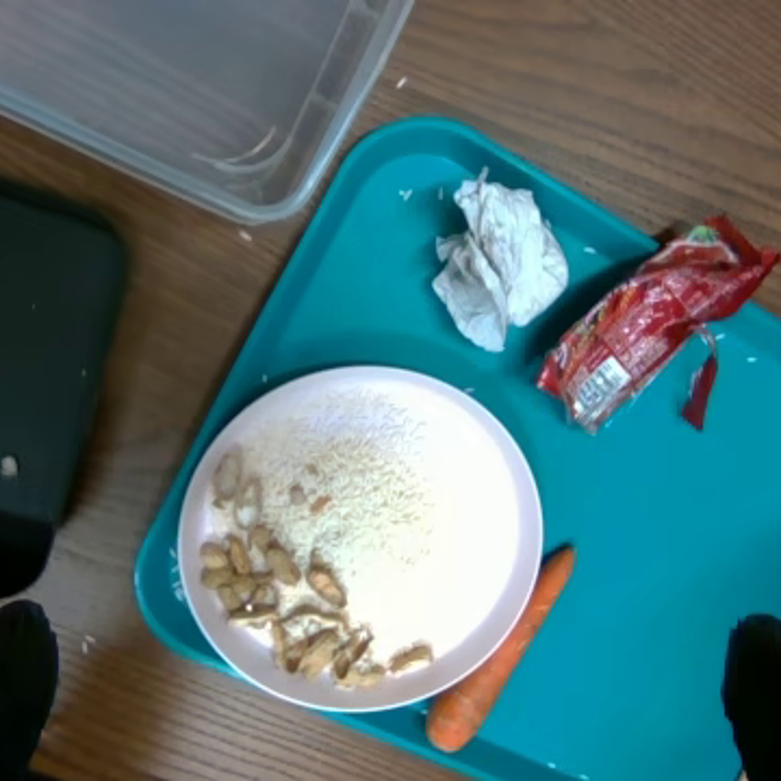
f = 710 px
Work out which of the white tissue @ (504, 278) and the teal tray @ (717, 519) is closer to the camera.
the white tissue
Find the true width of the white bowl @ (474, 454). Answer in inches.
7.3 inches
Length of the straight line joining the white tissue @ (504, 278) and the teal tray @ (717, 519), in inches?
7.9 inches
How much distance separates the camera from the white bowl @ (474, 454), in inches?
14.5 inches
